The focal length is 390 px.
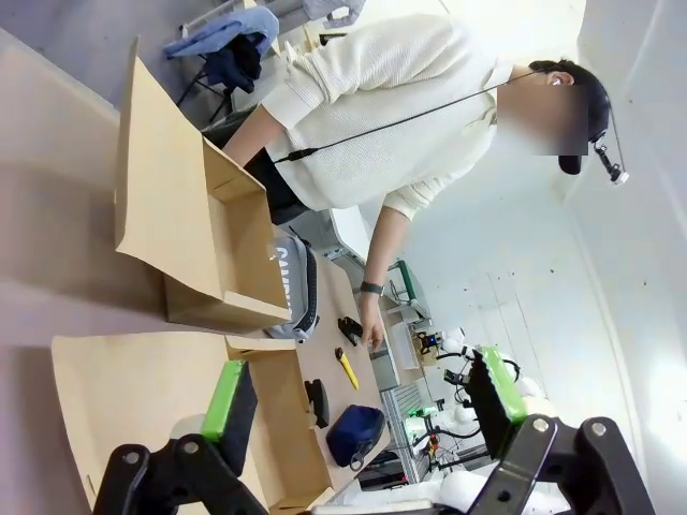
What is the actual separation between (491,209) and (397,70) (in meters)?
3.245

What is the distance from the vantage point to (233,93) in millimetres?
2447

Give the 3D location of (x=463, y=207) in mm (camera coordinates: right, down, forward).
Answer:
(1195, -555, 3737)

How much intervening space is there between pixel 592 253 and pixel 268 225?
3496 millimetres

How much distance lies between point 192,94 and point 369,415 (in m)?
2.205

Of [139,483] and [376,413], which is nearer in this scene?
[139,483]

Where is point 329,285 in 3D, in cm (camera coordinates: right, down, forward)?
(-4.0, 6.3, 107.9)

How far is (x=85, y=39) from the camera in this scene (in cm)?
133.4

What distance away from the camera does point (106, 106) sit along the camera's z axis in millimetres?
433

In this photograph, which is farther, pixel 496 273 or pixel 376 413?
pixel 496 273

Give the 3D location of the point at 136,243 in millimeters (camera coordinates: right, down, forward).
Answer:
(-153, -15, 262)

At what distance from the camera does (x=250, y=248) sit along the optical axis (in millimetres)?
639

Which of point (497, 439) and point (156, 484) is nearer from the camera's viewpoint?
point (156, 484)

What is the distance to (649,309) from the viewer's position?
2314 millimetres

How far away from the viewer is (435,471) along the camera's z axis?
2369 millimetres

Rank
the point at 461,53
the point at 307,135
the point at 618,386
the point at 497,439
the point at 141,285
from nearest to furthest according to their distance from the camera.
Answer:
the point at 497,439, the point at 141,285, the point at 461,53, the point at 307,135, the point at 618,386

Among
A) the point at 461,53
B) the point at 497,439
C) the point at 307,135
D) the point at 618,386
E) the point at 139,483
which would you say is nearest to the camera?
the point at 139,483

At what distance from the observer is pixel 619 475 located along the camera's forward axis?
6.4 centimetres

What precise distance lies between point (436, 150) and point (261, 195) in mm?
451

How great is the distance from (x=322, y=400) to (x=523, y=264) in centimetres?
321.6

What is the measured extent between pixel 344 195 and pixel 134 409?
29.80 inches

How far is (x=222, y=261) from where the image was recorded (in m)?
0.608

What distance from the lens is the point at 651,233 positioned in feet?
7.010
